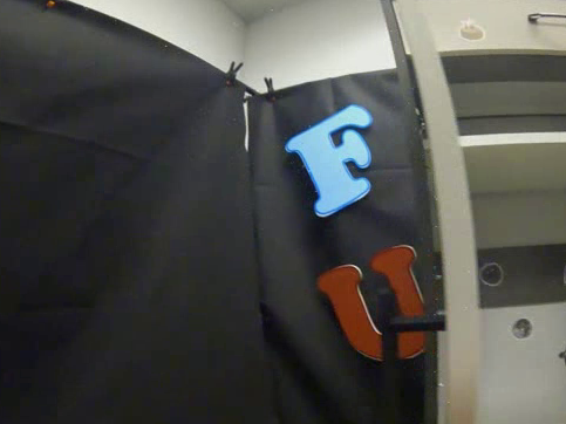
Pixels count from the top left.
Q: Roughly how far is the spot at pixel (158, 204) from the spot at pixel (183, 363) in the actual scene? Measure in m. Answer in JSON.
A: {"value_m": 0.426}
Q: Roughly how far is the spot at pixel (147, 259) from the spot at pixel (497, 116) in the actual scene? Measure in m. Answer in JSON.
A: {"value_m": 0.795}
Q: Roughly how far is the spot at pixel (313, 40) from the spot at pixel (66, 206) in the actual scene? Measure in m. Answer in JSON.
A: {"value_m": 1.589}
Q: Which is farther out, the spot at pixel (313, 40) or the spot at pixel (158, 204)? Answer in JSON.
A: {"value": "spot at pixel (313, 40)"}
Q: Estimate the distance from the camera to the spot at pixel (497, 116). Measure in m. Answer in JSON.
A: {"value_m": 0.607}
